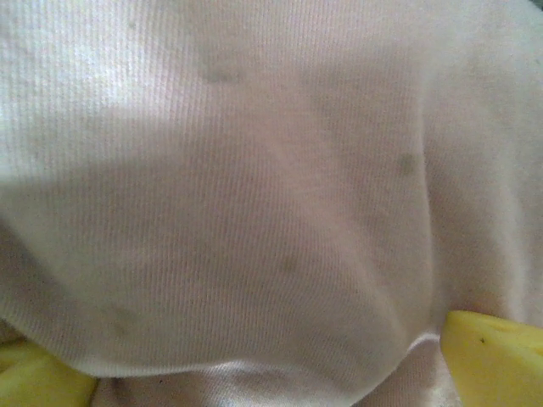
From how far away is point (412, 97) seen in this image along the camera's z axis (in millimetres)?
82

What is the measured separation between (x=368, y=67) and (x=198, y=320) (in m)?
0.071

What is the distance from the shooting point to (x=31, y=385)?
0.064 meters

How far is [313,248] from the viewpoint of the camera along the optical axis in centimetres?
7.8

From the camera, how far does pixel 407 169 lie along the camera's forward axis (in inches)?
3.32

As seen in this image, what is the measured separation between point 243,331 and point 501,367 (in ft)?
0.191

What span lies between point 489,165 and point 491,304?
1.63 inches

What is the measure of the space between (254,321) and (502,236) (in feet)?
0.242

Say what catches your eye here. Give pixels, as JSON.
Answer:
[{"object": "dusty-pink t-shirt", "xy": [254, 186]}]

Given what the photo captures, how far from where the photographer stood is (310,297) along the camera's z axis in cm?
8.2

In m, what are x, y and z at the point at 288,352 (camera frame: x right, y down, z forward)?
(0.004, 0.040, 0.089)

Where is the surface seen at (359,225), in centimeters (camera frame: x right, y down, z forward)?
(2.2, 0.6, 8.5)

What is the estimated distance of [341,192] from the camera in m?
0.084

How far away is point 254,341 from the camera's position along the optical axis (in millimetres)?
84

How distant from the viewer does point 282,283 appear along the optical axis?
80mm

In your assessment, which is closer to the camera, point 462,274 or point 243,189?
point 243,189

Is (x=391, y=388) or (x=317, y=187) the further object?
(x=391, y=388)
